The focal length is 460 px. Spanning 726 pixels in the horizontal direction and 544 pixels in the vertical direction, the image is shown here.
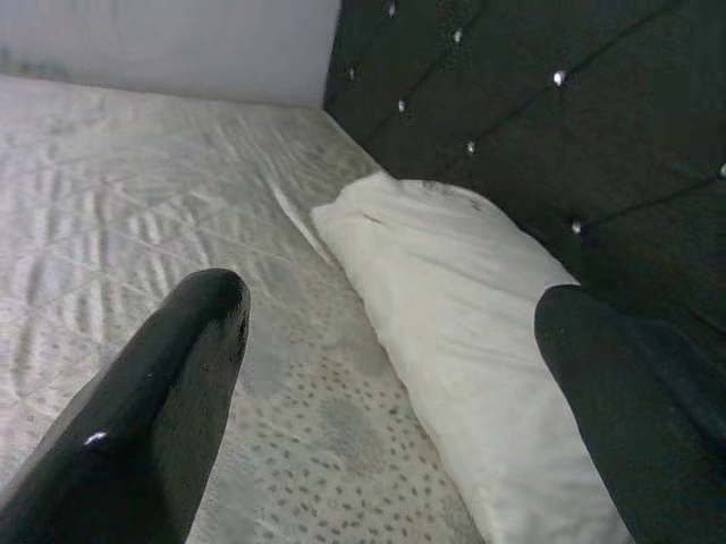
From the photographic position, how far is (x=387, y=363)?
639 mm

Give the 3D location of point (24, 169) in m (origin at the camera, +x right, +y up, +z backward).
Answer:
(-0.586, 0.173, -0.769)

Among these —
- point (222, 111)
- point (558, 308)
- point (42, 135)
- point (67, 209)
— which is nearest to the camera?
point (558, 308)

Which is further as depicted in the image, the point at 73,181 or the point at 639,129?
the point at 73,181

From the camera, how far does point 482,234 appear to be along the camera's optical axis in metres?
0.65

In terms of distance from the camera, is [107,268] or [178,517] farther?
[107,268]

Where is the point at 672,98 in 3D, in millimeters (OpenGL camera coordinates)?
(400, 233, -620)

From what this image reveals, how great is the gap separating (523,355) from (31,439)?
1.574ft

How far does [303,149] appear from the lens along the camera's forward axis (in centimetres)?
116.2

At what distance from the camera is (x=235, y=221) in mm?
816

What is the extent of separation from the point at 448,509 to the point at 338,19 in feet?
4.23

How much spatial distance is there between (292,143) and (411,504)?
0.94 meters

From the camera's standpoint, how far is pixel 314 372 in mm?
584

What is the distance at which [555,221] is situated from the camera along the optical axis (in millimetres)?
784

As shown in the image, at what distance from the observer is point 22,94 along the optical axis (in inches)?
39.50

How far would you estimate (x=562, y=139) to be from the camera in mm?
760

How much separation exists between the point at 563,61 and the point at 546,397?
565mm

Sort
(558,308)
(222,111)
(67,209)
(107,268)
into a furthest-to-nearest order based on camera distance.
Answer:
(222,111), (67,209), (107,268), (558,308)

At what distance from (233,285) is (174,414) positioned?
0.112 feet

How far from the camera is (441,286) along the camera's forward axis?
560 millimetres

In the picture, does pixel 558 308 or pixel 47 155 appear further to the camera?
pixel 47 155

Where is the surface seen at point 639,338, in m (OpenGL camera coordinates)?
(0.043, -0.011, -0.075)

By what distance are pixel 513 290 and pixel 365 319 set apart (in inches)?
9.40
